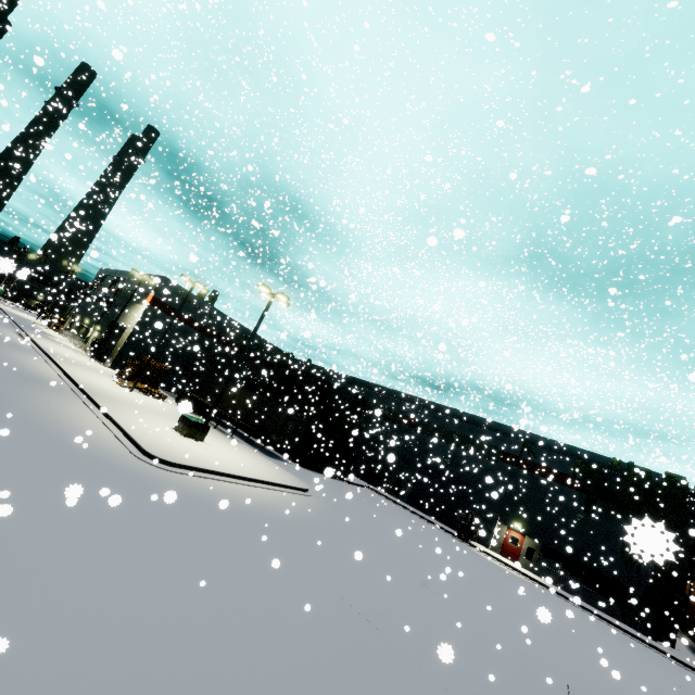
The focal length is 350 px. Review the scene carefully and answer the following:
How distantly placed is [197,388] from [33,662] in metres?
34.4

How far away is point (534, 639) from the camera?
45.1ft

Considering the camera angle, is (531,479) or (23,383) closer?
(23,383)

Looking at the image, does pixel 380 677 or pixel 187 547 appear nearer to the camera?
pixel 380 677

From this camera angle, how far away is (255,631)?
22.4 feet

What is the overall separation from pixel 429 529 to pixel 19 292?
85806mm

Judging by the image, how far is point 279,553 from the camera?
35.7ft

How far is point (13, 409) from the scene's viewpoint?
12.7 meters

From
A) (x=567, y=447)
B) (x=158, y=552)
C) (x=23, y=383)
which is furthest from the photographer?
(x=567, y=447)

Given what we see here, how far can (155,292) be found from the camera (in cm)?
3684

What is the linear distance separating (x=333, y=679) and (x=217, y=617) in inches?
97.4

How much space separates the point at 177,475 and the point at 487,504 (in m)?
28.1

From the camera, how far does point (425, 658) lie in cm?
865

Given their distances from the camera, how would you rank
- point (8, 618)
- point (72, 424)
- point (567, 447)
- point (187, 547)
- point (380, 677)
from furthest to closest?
point (567, 447)
point (72, 424)
point (187, 547)
point (380, 677)
point (8, 618)

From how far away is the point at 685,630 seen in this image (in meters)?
35.2

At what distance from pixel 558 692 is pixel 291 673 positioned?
9.25m

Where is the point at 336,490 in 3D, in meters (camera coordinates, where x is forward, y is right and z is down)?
(26.50, -0.87, 10.89)

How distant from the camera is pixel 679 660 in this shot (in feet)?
68.5

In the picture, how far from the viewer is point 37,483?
335 inches

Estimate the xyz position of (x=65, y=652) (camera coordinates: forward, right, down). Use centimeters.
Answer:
(471, -382, 413)

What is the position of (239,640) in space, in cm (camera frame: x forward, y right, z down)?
(639, -199, 539)

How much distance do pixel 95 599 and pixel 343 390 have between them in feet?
97.9
